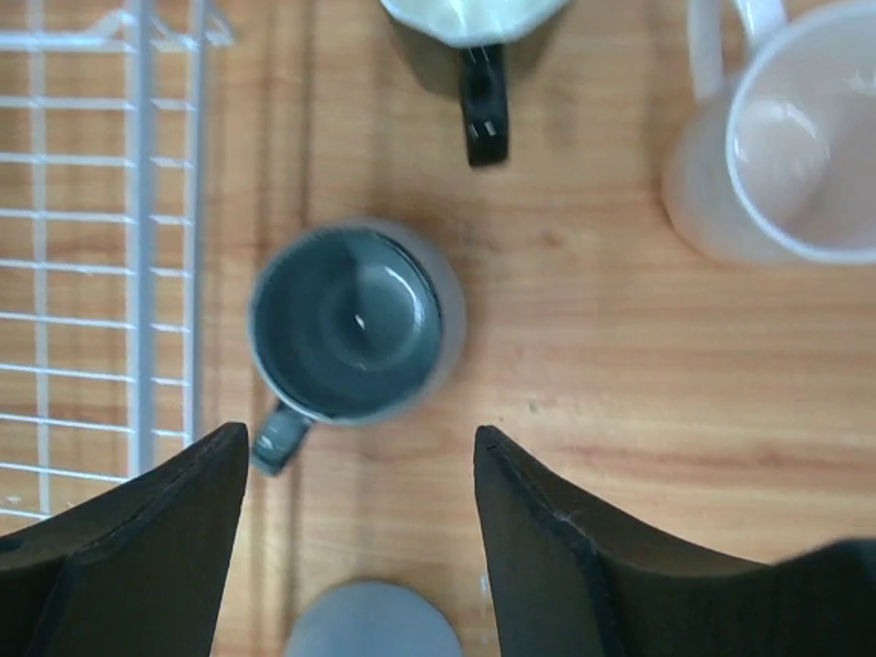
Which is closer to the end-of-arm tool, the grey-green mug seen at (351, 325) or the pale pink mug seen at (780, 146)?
The grey-green mug.

